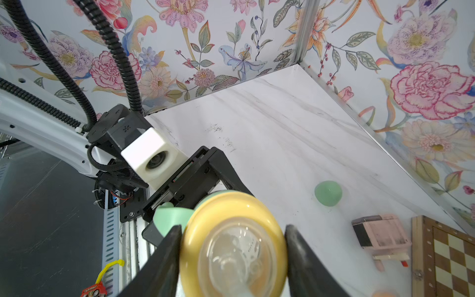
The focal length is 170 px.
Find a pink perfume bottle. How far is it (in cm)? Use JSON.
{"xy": [380, 236], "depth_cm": 34.8}
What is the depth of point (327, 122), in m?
0.57
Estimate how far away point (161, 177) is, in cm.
14.9
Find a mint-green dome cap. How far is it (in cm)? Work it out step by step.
Pixel: (328, 193)
Edges: (320, 202), (336, 182)
Size in the image = sqrt((336 - 320)**2 + (202 - 182)**2) = 26 px
True size ~ 6.4 cm
Depth = focal length * true size / size in the image = 170 * 6.4 / 26 = 41.8 cm
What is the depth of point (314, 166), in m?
0.50
